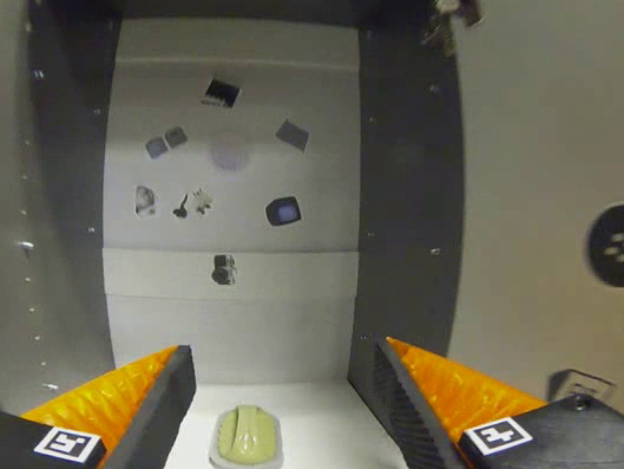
farther object (the back panel at [231, 149] | the spot at [13, 396]) = the back panel at [231, 149]
the spot at [525, 135] z distance from camera = 0.215m
nearer of the spot at [146, 162] and the spot at [48, 202] = the spot at [48, 202]
closer one (the spot at [237, 167], the spot at [431, 53]) = the spot at [431, 53]
the spot at [431, 53] to the back panel at [231, 149] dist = 0.291m
